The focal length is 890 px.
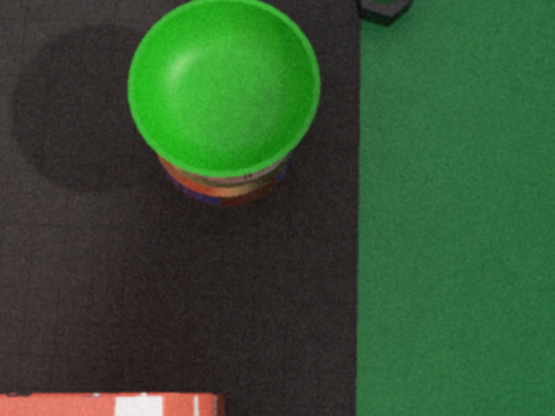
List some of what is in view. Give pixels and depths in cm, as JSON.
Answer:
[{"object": "bowl", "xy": [224, 86], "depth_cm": 47.2}]

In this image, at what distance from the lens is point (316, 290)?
1.722ft

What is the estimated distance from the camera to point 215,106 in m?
0.469

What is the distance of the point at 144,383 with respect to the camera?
0.512 metres

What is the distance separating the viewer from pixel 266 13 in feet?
1.505

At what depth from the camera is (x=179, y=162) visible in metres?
0.439

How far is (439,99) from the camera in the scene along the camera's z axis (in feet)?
1.806

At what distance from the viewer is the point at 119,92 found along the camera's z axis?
0.548 meters

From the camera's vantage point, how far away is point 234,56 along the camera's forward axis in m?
0.475

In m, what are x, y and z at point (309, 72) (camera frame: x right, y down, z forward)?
(0.016, -0.069, 0.455)
